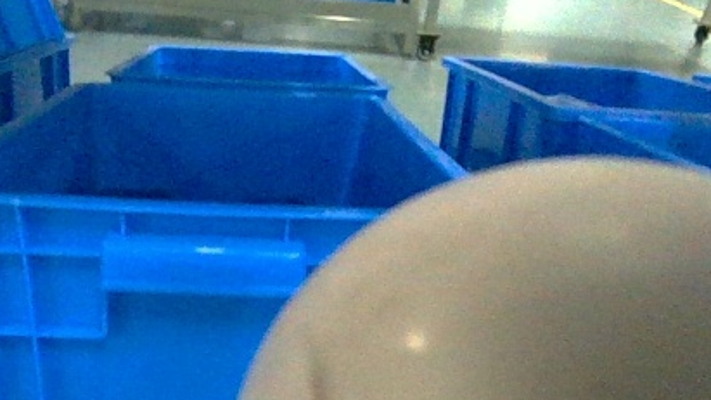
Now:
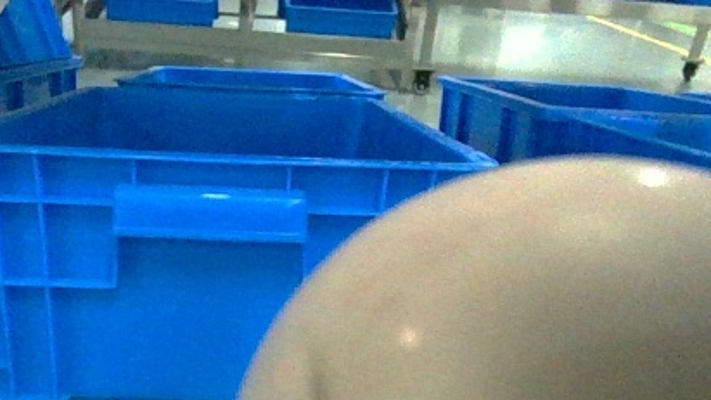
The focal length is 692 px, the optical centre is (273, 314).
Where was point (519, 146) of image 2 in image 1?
[527, 141]
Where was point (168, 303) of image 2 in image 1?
[160, 351]
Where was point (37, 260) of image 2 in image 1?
[23, 310]
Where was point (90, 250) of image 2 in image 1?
[78, 299]
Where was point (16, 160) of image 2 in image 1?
out of view
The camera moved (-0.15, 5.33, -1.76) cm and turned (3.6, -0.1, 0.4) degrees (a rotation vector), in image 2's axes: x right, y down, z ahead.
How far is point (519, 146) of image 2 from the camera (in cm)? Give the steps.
Same point in image 1: (527, 141)
Lens distortion: small
With the camera's turn undone = (527, 141) rotated by (-3.6, 0.1, -0.4) degrees = (524, 185)
Parallax in y = 185 - 146 = 39 px
Pixels from centre = 185 - 314 = -129 px
Depth = (focal length × move down - pixels from centre × move ahead) / parallax = (692 × 5.33 - (-129) × (-1.76)) / 39 = (3688.36 - 227.04) / 39 = 3461.32 / 39 = 88.8 cm
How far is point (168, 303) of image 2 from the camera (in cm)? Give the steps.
Same point in image 1: (160, 351)
Lens distortion: small
With the camera's turn undone = (160, 351) rotated by (-3.6, 0.1, -0.4) degrees = (161, 396)
Parallax in y = 396 - 303 = 93 px
Pixels from centre = 396 - 314 = 82 px
Depth = (focal length × move down - pixels from centre × move ahead) / parallax = (692 × 5.33 - 82 × (-1.76)) / 93 = (3688.36 - (-144.32)) / 93 = 3832.68 / 93 = 41.2 cm
